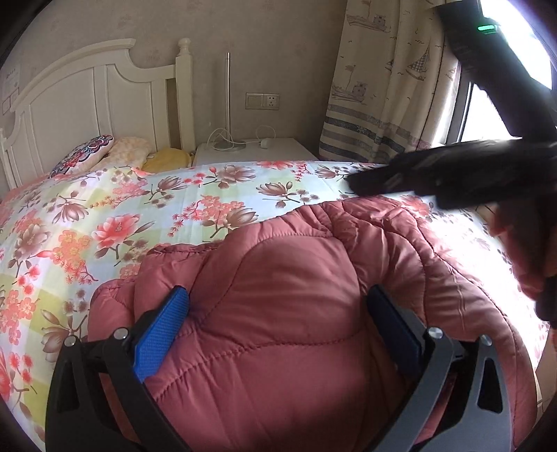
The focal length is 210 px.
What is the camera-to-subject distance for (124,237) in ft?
0.80

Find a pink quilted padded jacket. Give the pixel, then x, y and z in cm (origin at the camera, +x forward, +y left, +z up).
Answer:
(288, 313), at (10.1, -0.6, -4.2)

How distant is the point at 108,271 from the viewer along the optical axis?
19.8cm

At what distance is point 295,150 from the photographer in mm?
949

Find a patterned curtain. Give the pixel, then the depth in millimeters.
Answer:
(383,80), 607 millimeters

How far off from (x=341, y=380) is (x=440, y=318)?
7.0 cm

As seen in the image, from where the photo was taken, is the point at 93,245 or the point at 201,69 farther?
the point at 201,69

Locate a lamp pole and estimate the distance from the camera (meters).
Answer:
(228, 97), 0.822 meters

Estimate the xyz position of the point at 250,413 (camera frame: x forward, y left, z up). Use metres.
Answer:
(0.068, 0.012, -0.080)

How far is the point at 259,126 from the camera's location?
1.03 meters

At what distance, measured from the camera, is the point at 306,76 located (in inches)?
35.84

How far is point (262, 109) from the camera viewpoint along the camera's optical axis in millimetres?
975

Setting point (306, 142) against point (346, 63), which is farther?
point (306, 142)

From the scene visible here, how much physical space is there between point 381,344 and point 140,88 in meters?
1.16

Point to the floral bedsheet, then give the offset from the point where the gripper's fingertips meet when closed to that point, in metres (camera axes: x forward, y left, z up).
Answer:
(104, 222), offset (0.128, 0.273, 0.045)

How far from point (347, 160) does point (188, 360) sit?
3.056ft

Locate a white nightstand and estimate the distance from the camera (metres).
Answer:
(257, 148), 0.938 metres

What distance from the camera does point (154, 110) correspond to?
2.570 ft

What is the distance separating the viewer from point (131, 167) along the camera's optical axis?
0.37m

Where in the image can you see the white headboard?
(87, 90)

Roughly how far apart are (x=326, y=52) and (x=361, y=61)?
1.063ft

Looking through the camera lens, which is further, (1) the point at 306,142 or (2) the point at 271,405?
(1) the point at 306,142

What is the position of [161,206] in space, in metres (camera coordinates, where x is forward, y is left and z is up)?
(0.303, 0.182, 0.036)
